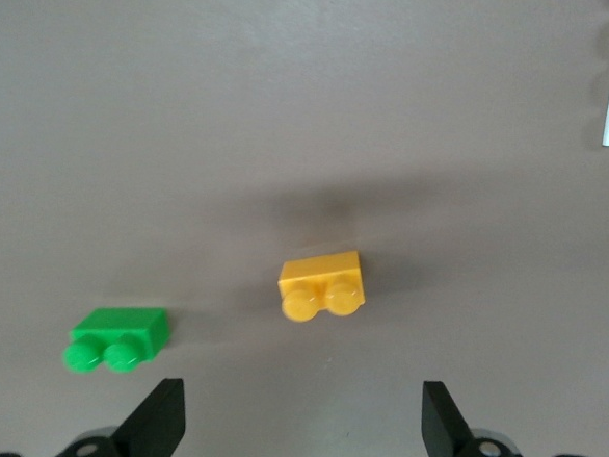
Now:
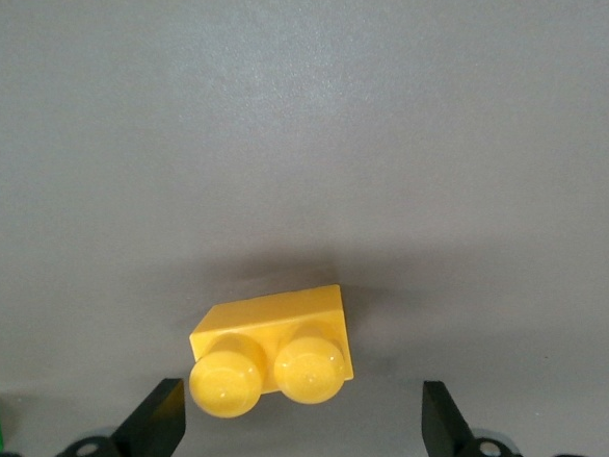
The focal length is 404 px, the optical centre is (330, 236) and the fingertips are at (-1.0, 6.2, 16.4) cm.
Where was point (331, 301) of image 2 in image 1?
[353, 262]
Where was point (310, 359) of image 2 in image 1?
[342, 294]
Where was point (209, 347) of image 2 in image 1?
[289, 288]
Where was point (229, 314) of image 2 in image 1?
[296, 269]
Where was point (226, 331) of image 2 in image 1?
[297, 279]
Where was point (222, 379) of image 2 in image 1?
[297, 304]
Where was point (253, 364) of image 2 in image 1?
[313, 295]
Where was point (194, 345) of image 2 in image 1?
[281, 287]
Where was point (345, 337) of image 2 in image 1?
[360, 283]
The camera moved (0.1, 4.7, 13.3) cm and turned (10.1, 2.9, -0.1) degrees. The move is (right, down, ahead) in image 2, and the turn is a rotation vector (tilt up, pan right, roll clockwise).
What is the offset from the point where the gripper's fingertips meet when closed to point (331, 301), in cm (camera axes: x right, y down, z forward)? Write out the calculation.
In image 1: (353, 262)
Lens distortion: small
Without the rotation = (353, 262) rotated by (-10.1, -2.9, 0.1) degrees = (333, 335)
Disparity in y = 335 - 301 = 34 px
Pixels from centre = 335 - 236 = 99 px
Depth = (focal length × move down - pixels from centre × move ahead) / disparity = (404 × 4.7 - 99 × 13.3) / 34 = (1898.8 - 1316.7) / 34 = 582.1 / 34 = 17.1 cm
Right of the camera = (x - centre x) × depth / focal length = (331 - 330) × 17.1 / 404 = 0.0 cm
Down from the camera = (y - centre y) × depth / focal length = (301 - 236) × 17.1 / 404 = 2.8 cm
From the fingertips = (right, down, depth) - fingertips = (0.0, 2.8, 17.1) - (-1.0, 6.2, 16.4) = (1.0, -3.4, 0.7) cm
Would closing now pinch that exact spot? no
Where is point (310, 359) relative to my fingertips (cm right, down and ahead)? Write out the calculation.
In image 1: (342, 294)
Lens distortion: small
Without the rotation = (342, 294) rotated by (-10.1, -2.9, 0.1) degrees = (321, 369)
Disparity in x = 321 - 310 = 11 px
Pixels from centre = 321 - 330 = -9 px
Depth = (focal length × move right - pixels from centre × move ahead) / disparity = (404 × 0.1 - (-9) × 13.3) / 11 = (40.4 - (-119.7)) / 11 = 160.1 / 11 = 14.6 cm
Right of the camera = (x - centre x) × depth / focal length = (310 - 330) × 14.6 / 404 = -0.7 cm
Down from the camera = (y - centre y) × depth / focal length = (359 - 236) × 14.6 / 404 = 4.4 cm
From the fingertips = (right, down, depth) - fingertips = (-0.7, 4.4, 14.6) - (-1.0, 6.2, 16.4) = (0.3, -1.8, -1.8) cm
Would closing now pinch that exact spot? no
